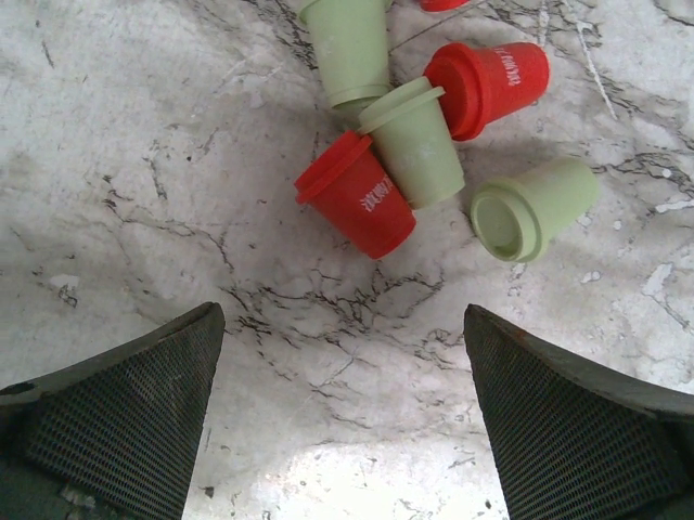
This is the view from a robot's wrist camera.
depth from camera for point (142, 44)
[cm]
17.3 centimetres.

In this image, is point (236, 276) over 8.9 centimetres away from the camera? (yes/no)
Yes.

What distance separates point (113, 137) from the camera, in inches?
6.8 inches.

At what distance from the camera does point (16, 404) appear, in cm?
6.5 centimetres.

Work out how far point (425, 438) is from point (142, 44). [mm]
204 millimetres.

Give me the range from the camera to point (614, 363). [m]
0.190 metres.

